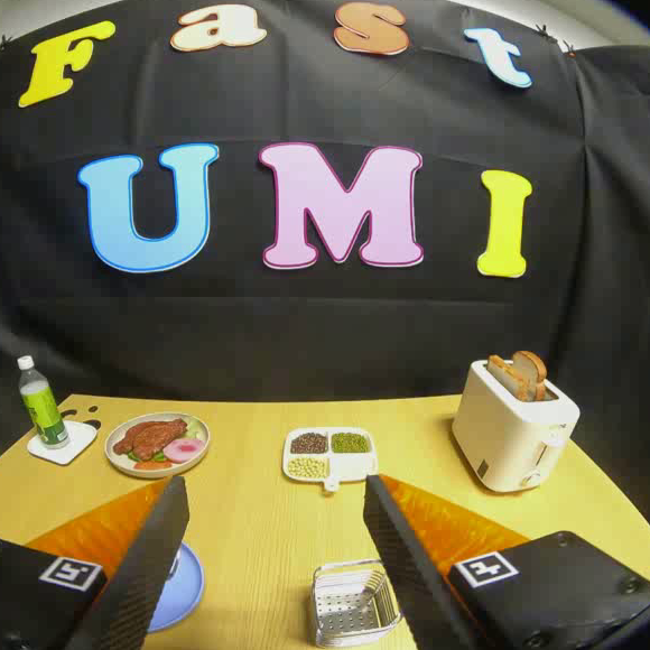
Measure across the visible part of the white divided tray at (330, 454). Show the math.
Actual size ≈ 16.4 cm
Opposite edges: (282, 458), (378, 458)
Size in pixels = 378 − 282 = 96 px
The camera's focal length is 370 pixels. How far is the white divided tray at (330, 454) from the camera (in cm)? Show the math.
Depth = focal length × actual size / size in pixels = 370 × 16.4 / 96 = 63.2 cm
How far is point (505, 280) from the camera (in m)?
0.794
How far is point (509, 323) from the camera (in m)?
0.834
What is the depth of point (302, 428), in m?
0.706
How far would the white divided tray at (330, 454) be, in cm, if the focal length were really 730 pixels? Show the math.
Depth = focal length × actual size / size in pixels = 730 × 16.4 / 96 = 124.7 cm
